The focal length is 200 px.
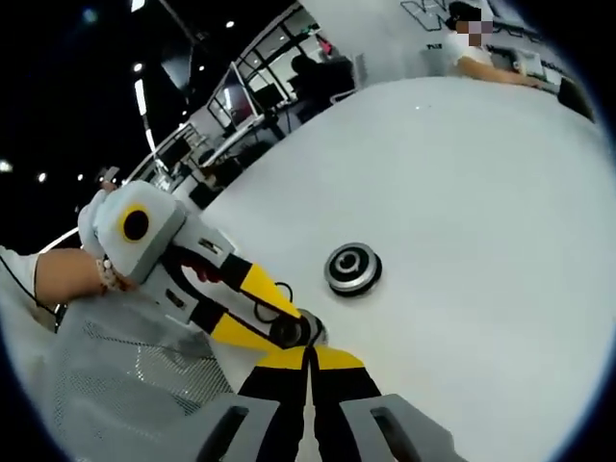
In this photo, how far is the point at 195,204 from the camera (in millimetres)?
3181

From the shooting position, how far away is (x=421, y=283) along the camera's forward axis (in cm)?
13.0

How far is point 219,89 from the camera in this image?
3.45 metres

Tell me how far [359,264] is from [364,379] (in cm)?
8.7

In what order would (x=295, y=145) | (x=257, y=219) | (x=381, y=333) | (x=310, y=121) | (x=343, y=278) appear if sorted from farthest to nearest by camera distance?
(x=310, y=121)
(x=295, y=145)
(x=257, y=219)
(x=343, y=278)
(x=381, y=333)

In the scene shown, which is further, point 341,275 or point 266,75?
point 266,75

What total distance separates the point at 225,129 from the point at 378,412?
18.963 ft

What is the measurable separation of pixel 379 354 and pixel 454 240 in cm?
10.6

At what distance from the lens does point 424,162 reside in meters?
0.21

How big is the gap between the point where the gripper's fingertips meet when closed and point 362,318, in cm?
3.7

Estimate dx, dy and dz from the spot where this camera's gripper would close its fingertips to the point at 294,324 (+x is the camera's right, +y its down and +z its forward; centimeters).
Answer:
(-1.5, -0.7, 0.9)

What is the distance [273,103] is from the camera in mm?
2145

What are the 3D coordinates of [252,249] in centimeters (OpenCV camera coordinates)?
(-7.6, 0.5, 26.2)

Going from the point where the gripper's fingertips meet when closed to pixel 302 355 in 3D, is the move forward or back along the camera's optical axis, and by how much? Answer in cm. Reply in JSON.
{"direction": "back", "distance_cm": 3.5}

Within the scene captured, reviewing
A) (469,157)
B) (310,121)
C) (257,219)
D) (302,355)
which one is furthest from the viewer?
(310,121)

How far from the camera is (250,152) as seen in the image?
239.1 cm

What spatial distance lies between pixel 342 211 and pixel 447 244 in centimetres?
12.1

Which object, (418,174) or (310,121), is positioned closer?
(418,174)

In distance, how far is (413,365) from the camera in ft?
0.32

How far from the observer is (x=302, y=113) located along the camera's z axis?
174.3cm

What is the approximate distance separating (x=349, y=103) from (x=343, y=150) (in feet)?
1.59

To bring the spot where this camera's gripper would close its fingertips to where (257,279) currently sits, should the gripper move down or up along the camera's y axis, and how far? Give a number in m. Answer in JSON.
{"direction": "up", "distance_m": 0.039}

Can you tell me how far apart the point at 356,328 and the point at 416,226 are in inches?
3.98

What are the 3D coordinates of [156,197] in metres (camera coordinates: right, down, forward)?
(-0.118, -0.037, 0.120)

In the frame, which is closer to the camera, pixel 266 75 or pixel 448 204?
pixel 448 204

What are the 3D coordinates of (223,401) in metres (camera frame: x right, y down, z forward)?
(-0.028, 0.050, 0.047)

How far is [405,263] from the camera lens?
0.15 m
